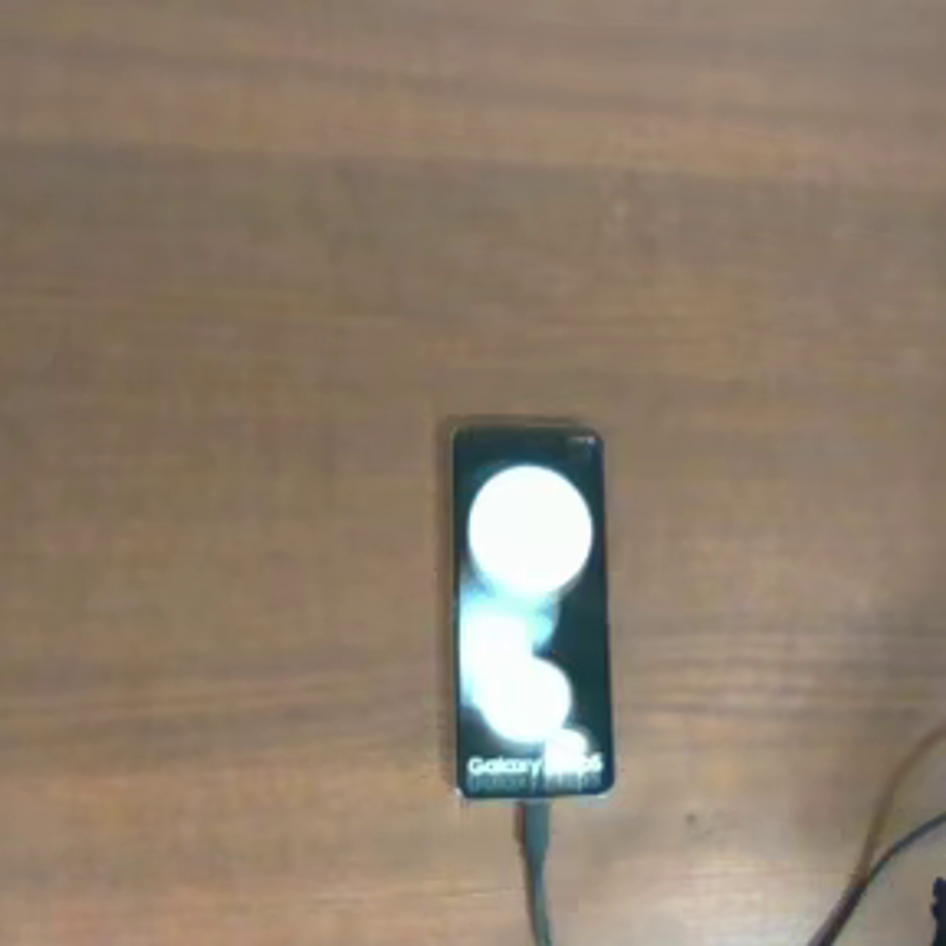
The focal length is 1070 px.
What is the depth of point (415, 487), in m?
0.480
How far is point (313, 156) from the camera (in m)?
0.501
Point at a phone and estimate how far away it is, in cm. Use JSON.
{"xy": [527, 468], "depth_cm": 48.5}
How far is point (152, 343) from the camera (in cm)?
47.0
